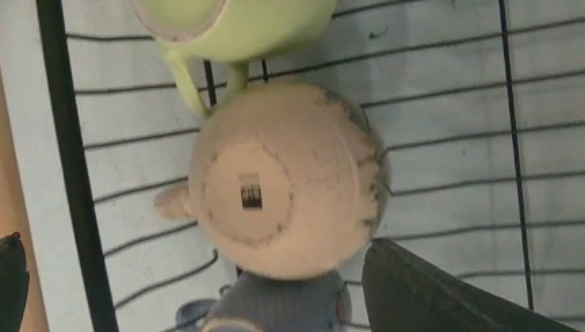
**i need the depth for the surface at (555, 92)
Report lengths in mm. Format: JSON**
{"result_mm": 340}

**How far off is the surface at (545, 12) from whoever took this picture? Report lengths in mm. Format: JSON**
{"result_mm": 343}

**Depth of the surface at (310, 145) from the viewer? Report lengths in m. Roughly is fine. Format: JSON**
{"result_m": 0.27}

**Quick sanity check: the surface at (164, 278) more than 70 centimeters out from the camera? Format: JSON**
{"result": false}

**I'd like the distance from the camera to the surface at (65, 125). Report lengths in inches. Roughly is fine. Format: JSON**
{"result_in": 10}

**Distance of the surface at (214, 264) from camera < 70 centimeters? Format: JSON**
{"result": true}

